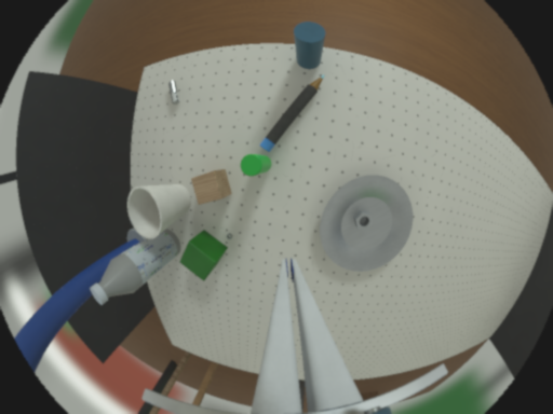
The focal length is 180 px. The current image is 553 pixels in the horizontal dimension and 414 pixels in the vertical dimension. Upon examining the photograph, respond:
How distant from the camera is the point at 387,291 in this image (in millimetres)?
300

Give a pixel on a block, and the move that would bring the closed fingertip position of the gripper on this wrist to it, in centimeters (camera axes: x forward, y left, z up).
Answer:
(211,187), offset (11.8, 10.3, 7.1)

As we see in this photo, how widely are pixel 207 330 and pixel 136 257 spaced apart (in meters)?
0.322

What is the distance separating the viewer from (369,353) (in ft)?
1.177

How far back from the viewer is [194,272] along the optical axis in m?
0.278

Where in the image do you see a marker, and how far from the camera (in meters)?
[291, 114], 0.232 meters

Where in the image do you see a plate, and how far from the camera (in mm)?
(382, 232), 269 mm

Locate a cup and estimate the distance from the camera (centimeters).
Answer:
(148, 210), 26.2 centimeters

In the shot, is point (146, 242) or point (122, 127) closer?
point (146, 242)

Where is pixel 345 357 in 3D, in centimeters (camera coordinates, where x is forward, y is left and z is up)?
(37.1, -19.6, -43.2)

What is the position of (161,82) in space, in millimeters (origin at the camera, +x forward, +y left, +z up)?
(255, 231, 251)

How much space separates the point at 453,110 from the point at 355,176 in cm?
26.0

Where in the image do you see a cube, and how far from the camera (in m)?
[202,254], 0.266 m

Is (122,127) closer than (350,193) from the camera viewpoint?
No

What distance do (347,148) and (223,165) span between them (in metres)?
0.196

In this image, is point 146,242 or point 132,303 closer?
point 146,242

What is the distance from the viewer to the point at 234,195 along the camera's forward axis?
0.958 feet

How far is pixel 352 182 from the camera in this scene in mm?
246

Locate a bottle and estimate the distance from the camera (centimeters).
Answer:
[136,265], 21.6 centimeters

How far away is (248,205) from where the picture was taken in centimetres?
29.3

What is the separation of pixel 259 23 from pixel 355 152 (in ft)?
3.606

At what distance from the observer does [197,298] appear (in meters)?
0.371

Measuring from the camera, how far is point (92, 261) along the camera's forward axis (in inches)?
13.31
